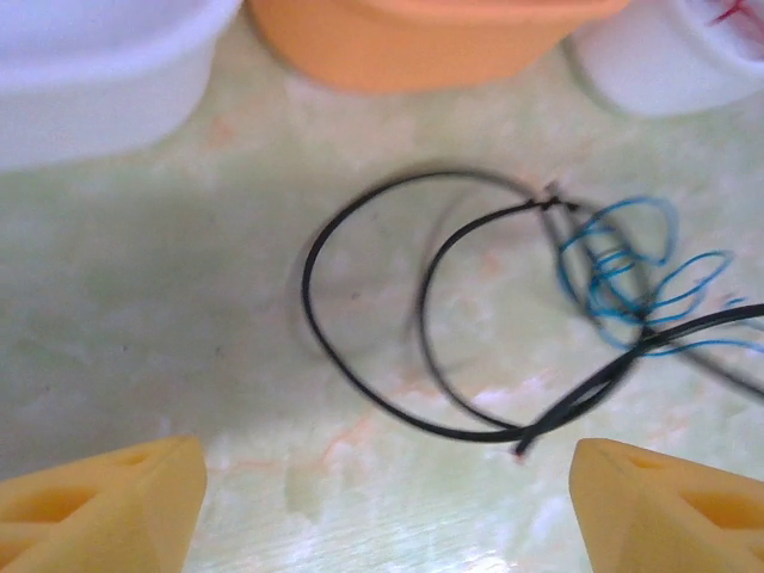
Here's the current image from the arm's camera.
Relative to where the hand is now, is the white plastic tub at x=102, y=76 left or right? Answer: left
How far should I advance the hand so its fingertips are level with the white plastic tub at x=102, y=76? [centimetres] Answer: Estimated 4.0 centimetres.
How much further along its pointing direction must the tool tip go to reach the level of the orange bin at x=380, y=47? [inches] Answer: I'd say 4.2 inches.
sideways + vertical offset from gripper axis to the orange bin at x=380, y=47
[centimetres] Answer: It's 0.4 centimetres to the left and 6.6 centimetres up in the gripper's frame.
